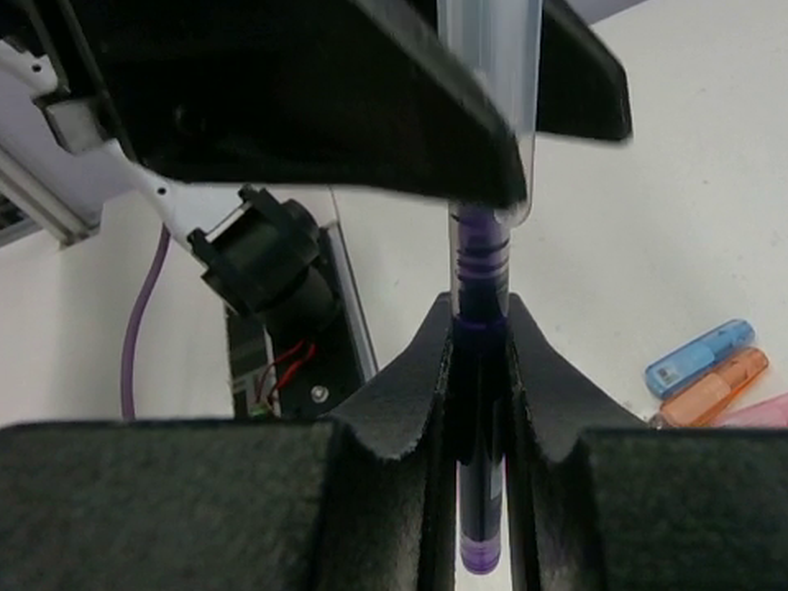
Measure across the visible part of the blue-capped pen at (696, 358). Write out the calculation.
Physical size ≈ 8.5 cm
Endpoints: (649, 386), (750, 328)
Size in pixels = √((750 - 649)² + (386 - 328)²) = 116 px
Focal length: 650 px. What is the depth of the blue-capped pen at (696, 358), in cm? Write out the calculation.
Depth = focal length × physical size / size in pixels = 650 × 8.5 / 116 = 47.6 cm
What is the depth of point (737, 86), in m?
0.638
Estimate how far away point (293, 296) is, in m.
0.515
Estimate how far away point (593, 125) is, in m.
0.105
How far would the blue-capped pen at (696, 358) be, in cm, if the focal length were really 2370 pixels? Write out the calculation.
Depth = focal length × physical size / size in pixels = 2370 × 8.5 / 116 = 173.7 cm
